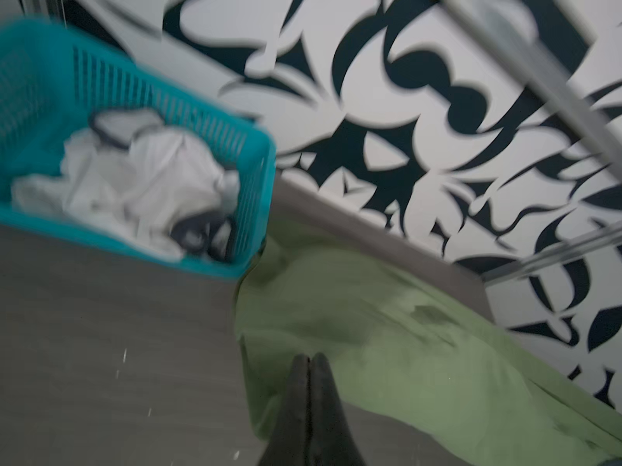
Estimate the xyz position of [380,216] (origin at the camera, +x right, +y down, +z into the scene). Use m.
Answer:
(0.186, -0.042, 0.706)

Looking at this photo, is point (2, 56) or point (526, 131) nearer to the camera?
point (2, 56)

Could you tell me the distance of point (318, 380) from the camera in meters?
0.08

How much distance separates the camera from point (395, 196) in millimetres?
650

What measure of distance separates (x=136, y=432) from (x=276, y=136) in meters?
0.49

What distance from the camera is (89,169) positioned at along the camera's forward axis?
287 mm

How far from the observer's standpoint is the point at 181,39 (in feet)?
1.38

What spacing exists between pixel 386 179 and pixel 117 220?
525mm

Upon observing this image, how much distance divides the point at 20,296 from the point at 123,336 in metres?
0.11

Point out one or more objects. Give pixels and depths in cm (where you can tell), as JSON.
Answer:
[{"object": "teal basket", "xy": [26, 53], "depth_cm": 32.6}, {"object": "green fabric", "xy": [390, 343]}]

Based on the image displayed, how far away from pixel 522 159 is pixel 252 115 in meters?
0.56

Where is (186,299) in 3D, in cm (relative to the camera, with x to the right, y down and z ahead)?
(-17.9, 8.9, 37.3)

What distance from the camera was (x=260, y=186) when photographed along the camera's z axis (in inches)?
16.14

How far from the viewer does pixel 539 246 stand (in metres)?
0.75

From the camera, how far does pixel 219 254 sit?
1.225ft

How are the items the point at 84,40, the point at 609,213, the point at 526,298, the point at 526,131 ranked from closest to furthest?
the point at 84,40 < the point at 526,131 < the point at 609,213 < the point at 526,298

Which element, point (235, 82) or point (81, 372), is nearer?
point (81, 372)

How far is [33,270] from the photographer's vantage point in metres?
0.30
